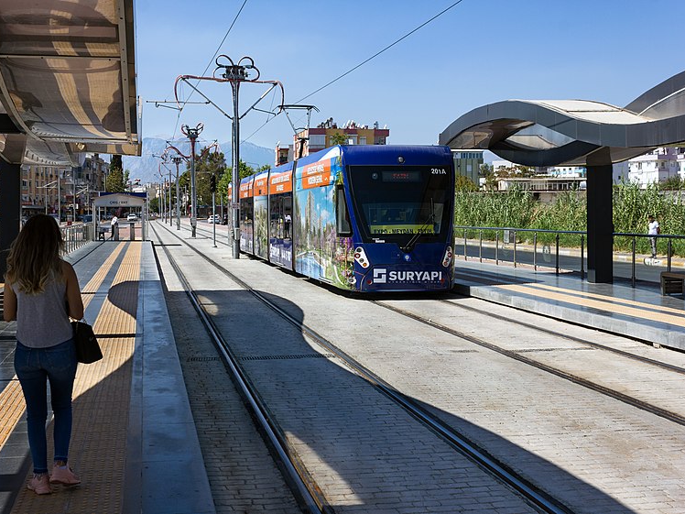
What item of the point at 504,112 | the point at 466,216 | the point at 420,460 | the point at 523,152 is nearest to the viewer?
the point at 420,460

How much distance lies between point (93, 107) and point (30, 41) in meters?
2.69

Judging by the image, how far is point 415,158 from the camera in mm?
17039

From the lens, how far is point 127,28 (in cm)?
767

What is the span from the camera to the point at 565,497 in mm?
5328

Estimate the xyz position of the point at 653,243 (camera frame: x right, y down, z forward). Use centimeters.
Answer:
(635, -28, 1681)

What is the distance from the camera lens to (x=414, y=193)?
16945mm

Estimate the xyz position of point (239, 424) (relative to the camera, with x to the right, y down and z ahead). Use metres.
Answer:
(-0.90, 1.47, 7.22)

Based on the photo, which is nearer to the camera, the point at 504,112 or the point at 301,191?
the point at 504,112

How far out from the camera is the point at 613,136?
46.5 feet

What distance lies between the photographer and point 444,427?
7027 millimetres

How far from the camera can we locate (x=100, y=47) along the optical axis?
8107 mm

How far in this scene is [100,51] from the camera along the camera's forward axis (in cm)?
825

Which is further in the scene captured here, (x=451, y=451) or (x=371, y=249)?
(x=371, y=249)

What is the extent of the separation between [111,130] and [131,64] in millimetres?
3990

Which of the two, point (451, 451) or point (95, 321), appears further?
point (95, 321)

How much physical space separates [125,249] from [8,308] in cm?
3407

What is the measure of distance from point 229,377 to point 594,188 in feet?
36.7

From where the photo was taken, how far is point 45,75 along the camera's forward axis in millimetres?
9128

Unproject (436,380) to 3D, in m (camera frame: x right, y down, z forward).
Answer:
(1.03, 1.36, 9.04)

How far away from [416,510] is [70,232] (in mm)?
31846

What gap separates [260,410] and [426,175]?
10159 mm

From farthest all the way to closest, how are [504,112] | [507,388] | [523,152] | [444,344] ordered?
[523,152]
[504,112]
[444,344]
[507,388]
